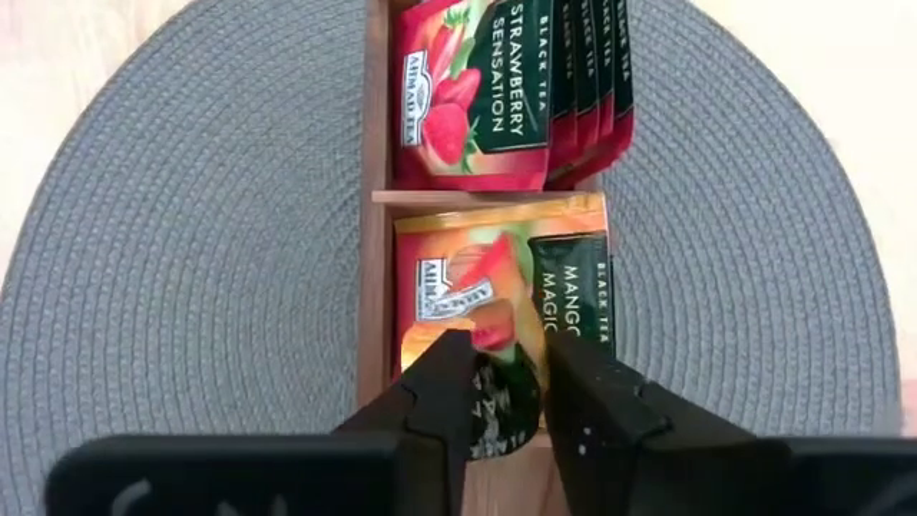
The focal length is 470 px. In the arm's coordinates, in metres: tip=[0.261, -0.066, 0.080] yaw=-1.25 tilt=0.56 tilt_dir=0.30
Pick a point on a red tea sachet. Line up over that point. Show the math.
Red tea sachet: pixel (473, 76)
Spot straight below the gripper: (505, 338)
Offset right in the picture ≈ -0.006 m
Offset up in the picture ≈ 0.082 m
Picture right, in the arm's axes = (cos(yaw), sin(yaw)) = (cos(-1.25), sin(-1.25)) = (0.315, -0.949)
Picture up, in the arm's axes = (-sin(yaw), cos(yaw)) = (0.949, 0.315)
Move = offset right × picture right + offset up × picture up = -0.006 × (0.315, -0.949) + 0.082 × (0.949, 0.315) = (0.076, 0.032) m
Target = tip + move = (0.261, -0.066) + (0.076, 0.032) = (0.337, -0.034) m
Length of the move = √(0.076² + 0.032²) = 0.082 m
Lined up before moving (within 0.02 m)? 0.082 ≥ 0.02, so no
